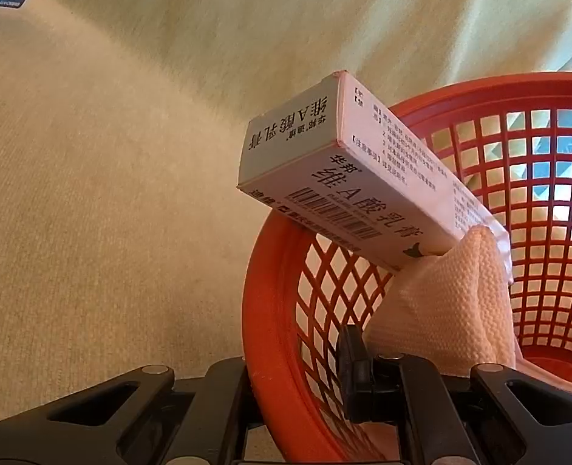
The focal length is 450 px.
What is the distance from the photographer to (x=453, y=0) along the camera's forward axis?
369 mm

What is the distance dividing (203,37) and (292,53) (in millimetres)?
90

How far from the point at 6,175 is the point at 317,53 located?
0.32 meters

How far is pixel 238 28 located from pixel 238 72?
1.79 inches

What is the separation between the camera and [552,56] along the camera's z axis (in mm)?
388

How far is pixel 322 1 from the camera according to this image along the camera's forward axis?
0.38 m

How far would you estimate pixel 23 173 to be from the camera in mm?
181

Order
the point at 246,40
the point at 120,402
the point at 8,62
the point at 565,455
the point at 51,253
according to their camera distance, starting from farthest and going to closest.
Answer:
the point at 246,40, the point at 8,62, the point at 51,253, the point at 120,402, the point at 565,455

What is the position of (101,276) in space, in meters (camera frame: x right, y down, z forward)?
(-0.081, 0.019, 0.178)

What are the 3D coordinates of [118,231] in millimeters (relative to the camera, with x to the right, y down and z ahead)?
(-84, 0, 206)

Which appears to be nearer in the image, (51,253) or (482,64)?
(51,253)

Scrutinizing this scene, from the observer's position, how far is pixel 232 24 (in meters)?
0.39

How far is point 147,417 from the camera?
0.225 ft

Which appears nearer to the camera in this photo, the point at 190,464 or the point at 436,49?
the point at 190,464

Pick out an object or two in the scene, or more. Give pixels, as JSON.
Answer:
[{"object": "pale cloth", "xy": [449, 300]}, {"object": "white medicine box", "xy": [358, 185]}]

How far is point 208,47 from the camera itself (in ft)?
1.29

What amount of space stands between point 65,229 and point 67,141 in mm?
70

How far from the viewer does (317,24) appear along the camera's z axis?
0.39 m
